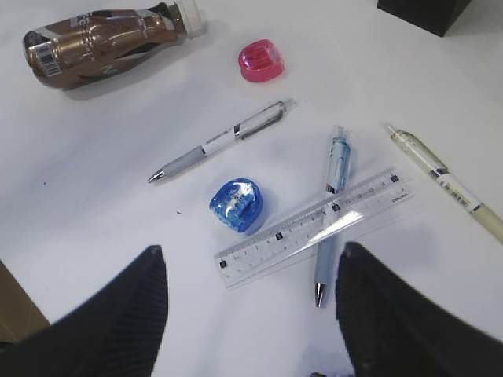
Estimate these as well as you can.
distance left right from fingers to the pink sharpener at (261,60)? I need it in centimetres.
Right: 1.7 centimetres
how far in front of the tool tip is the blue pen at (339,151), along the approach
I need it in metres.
0.199 metres
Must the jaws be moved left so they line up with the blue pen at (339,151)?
No
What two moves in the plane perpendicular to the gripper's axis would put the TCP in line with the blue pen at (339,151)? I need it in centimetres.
Right: 8.0 centimetres, down: 4.3 centimetres
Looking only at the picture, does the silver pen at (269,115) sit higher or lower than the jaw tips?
Higher
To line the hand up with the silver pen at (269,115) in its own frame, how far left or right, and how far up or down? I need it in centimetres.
Right: 2.3 centimetres, down: 2.3 centimetres
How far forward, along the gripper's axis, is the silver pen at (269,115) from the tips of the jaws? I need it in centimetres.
23.7 centimetres
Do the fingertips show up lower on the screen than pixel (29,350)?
No
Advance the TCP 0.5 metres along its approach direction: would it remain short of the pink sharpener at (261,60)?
No
